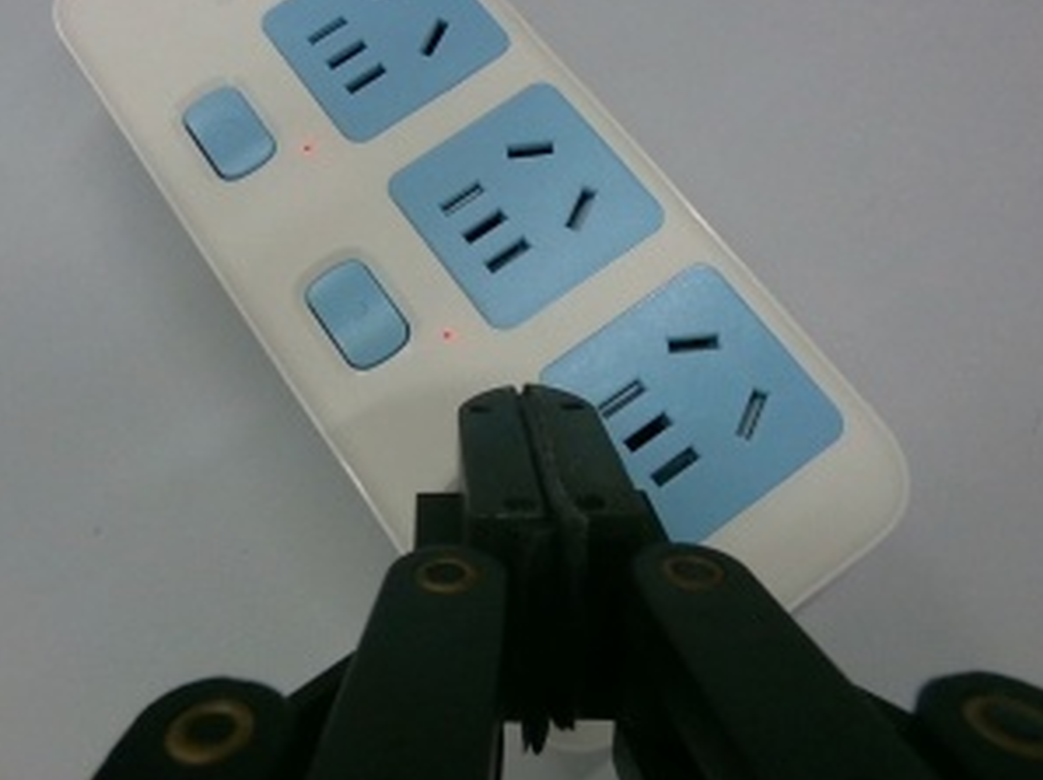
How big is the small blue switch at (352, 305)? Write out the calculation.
True span ≈ 1.8 cm
Edges: (329, 270), (387, 358)
Apparent span = √((387 − 329)² + (358 − 270)²) = 105 px
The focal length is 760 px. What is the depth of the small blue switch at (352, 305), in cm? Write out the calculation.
Distance = focal length × true span / apparent span = 760 × 1.8 / 105 = 13.0 cm
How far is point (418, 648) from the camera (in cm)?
6.2
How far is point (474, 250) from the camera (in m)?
0.124
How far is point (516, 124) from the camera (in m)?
0.129
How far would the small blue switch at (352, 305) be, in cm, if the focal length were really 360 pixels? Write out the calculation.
Distance = focal length × true span / apparent span = 360 × 1.8 / 105 = 6.2 cm
